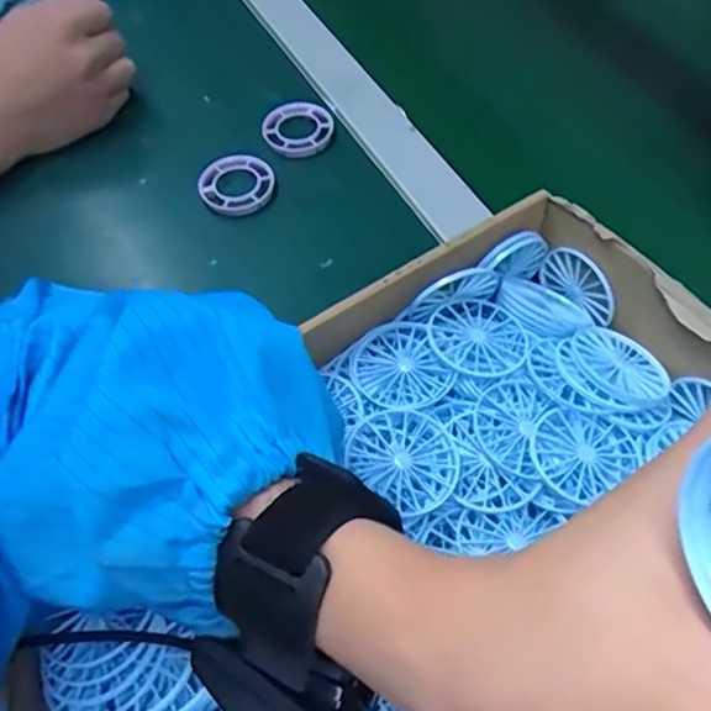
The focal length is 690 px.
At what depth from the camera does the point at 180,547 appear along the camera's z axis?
193 mm

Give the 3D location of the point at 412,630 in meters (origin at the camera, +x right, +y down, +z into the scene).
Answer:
(0.013, 0.064, 0.162)

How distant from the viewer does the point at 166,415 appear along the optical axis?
19.5cm

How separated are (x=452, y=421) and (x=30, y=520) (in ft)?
0.62

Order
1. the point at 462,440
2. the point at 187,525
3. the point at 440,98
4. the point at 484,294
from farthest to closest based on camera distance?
the point at 440,98 → the point at 484,294 → the point at 462,440 → the point at 187,525

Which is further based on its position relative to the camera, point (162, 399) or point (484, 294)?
point (484, 294)

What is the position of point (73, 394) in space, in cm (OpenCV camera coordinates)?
(-8.4, 1.2, 20.6)

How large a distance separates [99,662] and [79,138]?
38.7 cm

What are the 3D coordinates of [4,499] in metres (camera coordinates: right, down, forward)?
(-0.106, 0.043, 0.208)

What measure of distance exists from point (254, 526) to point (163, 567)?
0.03 meters

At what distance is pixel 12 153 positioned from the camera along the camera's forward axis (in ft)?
1.60

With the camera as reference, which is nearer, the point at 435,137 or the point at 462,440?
the point at 462,440

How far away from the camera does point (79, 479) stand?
190mm

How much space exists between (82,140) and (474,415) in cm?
37.0

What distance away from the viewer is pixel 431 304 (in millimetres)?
362

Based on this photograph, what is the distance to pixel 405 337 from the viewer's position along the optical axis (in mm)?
356

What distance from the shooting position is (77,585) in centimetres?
21.6

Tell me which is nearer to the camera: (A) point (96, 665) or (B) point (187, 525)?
(B) point (187, 525)

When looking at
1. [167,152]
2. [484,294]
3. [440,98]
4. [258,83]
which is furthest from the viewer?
[440,98]

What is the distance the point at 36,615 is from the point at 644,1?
90.6 centimetres

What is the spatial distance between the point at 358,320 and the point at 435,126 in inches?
25.82

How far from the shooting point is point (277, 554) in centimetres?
18.8

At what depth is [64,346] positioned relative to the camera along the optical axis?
23.0 centimetres
